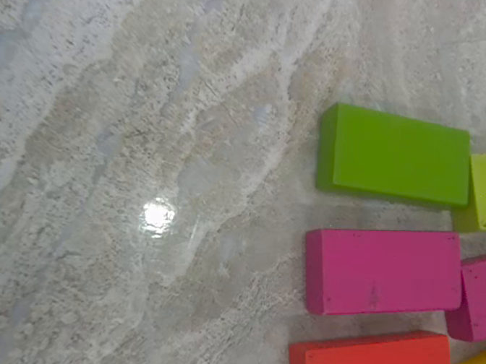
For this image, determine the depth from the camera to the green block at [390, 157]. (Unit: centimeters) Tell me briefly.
About 18.4 cm.

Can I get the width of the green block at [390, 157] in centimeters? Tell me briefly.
Around 3.0 cm across.

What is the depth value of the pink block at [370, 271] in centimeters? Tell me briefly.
The pink block at [370, 271] sits about 17.8 cm away.

